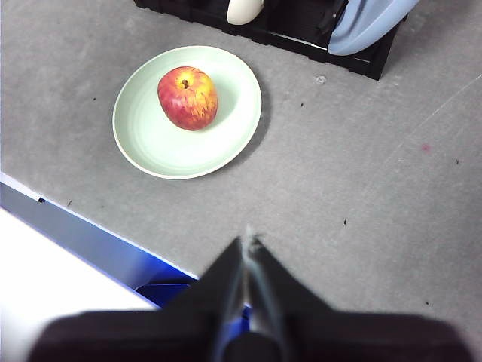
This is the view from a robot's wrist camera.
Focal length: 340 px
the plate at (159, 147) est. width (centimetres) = 19.7
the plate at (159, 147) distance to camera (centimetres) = 45.1
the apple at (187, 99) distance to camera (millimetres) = 396
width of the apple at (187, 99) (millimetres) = 67
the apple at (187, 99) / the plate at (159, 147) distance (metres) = 0.089
